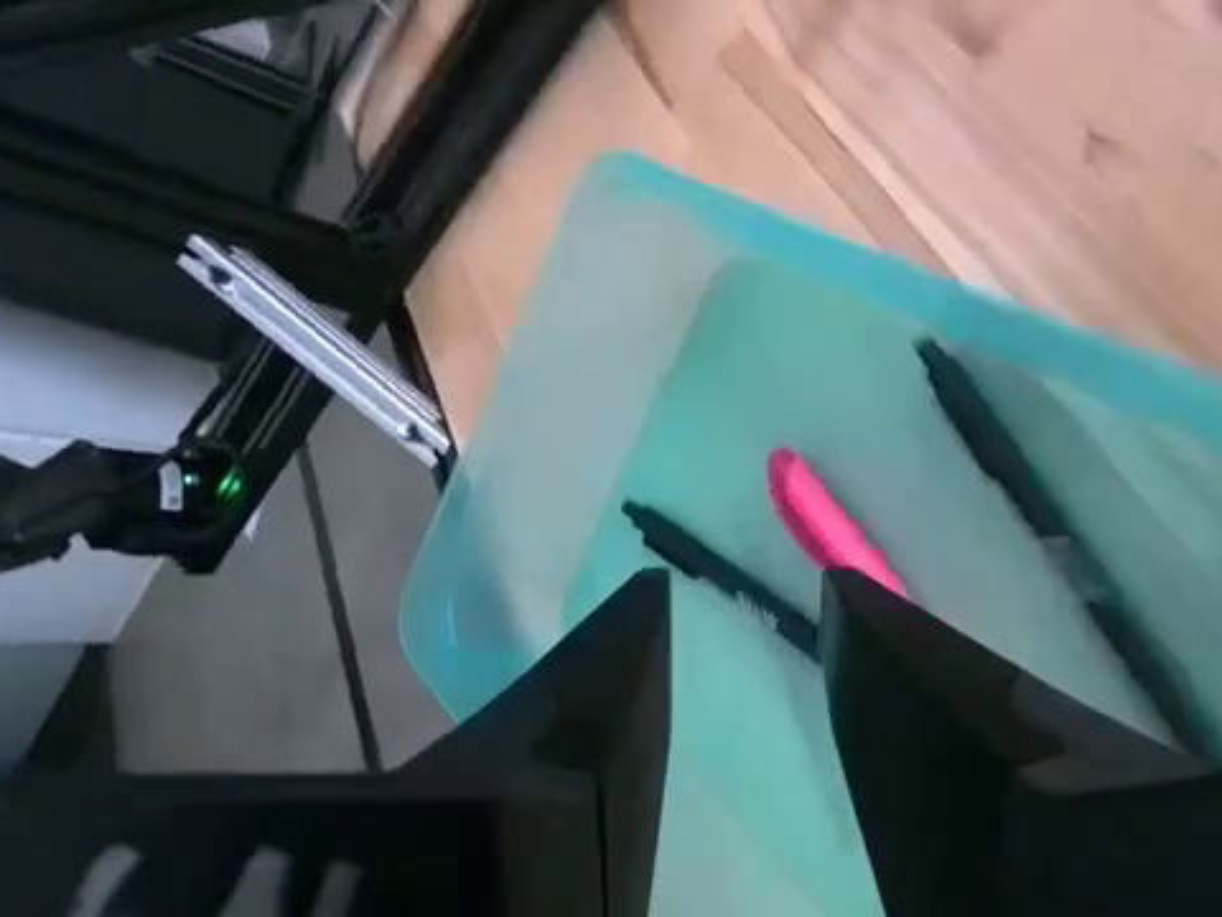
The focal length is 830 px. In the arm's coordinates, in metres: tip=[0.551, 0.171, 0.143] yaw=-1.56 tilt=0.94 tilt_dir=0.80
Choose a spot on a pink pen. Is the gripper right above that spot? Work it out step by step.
Pink pen: at (828, 531)
Spot straight below the gripper: (1106, 631)
Error right in the picture ≈ -0.074 m
Error up in the picture ≈ 0.032 m
Picture right, in the arm's axes = (cos(yaw), sin(yaw)) = (cos(-1.56), sin(-1.56)) = (0.011, -1.000)
Picture up, in the arm's axes = (-sin(yaw), cos(yaw)) = (1.000, 0.011)
Move = error right × picture right + error up × picture up = -0.074 × (0.011, -1.000) + 0.032 × (1.000, 0.011) = (0.031, 0.074) m
Target = tip + move = (0.551, 0.171) + (0.031, 0.074) = (0.582, 0.245) m
Length of the move = √(0.031² + 0.074²) = 0.080 m
Lined up (within 0.02 m)? 0.080 ≥ 0.02, so no
